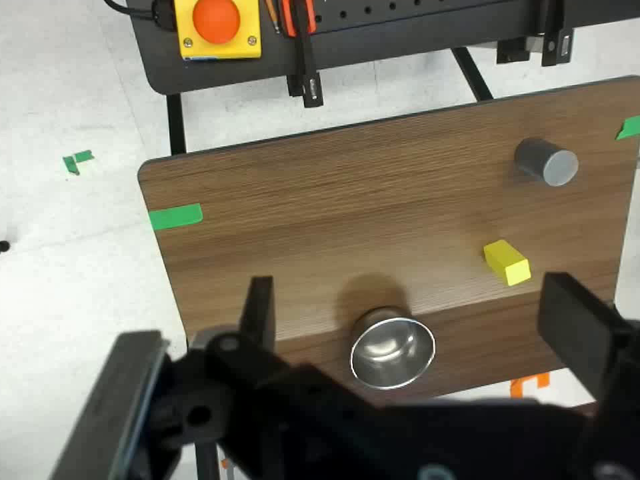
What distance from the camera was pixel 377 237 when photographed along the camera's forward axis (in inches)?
24.97

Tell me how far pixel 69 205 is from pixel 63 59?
360 mm

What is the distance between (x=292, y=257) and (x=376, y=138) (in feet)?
0.594

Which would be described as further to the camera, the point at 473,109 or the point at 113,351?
the point at 473,109

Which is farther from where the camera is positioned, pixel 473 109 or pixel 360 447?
pixel 473 109

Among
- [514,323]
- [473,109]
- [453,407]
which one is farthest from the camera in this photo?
[514,323]

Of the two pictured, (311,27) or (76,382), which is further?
(76,382)

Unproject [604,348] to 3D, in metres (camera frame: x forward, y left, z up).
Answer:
(0.126, -0.074, -0.028)

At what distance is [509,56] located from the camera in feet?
2.014

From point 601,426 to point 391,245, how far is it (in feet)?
1.855

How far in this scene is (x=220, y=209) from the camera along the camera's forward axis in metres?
0.588

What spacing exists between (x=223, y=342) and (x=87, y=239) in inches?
52.61

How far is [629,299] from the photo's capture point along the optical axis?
185.1 cm

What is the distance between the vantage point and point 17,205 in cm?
124.1

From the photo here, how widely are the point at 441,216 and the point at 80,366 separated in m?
1.291

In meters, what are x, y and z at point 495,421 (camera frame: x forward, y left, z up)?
(0.091, -0.033, -0.034)

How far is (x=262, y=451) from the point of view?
3.91 inches

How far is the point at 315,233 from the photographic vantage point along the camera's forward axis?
61.8cm

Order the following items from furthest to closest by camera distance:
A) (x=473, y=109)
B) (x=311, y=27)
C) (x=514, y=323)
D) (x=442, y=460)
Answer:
(x=514, y=323) → (x=473, y=109) → (x=311, y=27) → (x=442, y=460)

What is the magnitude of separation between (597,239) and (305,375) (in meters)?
0.724

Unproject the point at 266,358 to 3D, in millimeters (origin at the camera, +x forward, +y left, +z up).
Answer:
(109, 12, -26)

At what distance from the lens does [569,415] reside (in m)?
0.094

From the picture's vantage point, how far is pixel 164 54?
0.493m
